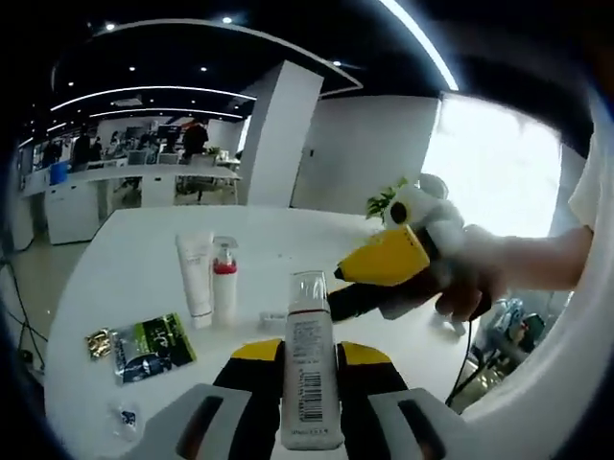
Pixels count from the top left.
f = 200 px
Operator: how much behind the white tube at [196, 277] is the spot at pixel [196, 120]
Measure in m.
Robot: 3.89 m
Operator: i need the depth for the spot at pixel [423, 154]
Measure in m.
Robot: 2.02 m
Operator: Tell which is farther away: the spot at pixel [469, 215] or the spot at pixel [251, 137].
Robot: the spot at pixel [251, 137]
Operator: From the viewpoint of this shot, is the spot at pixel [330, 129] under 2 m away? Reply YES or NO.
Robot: NO
